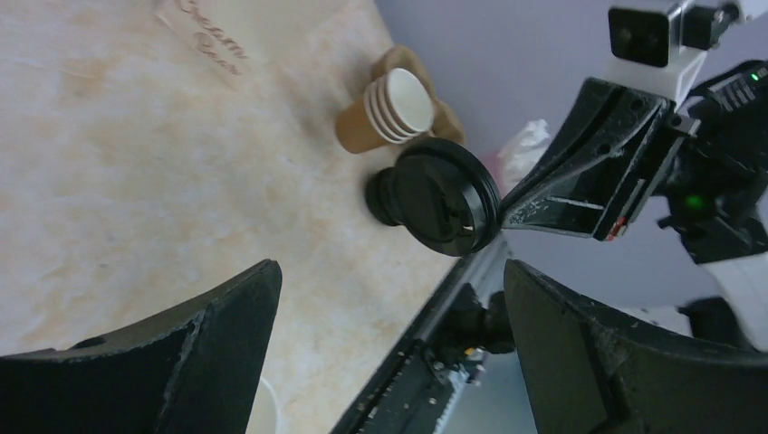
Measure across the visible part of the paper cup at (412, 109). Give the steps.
True size: about 8.7 cm
Edges: (389, 73), (426, 129)
Size in the image = sqrt((426 - 389)^2 + (129 - 73)^2) = 67 px
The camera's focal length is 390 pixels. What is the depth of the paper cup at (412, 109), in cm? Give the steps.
Distance from the camera = focal length * true size / size in the image = 390 * 8.7 / 67 = 50.6 cm
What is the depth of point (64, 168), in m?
0.330
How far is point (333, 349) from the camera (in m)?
0.495
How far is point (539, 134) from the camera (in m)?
0.629
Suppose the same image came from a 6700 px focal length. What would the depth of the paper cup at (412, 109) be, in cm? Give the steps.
Distance from the camera = focal length * true size / size in the image = 6700 * 8.7 / 67 = 870.0 cm
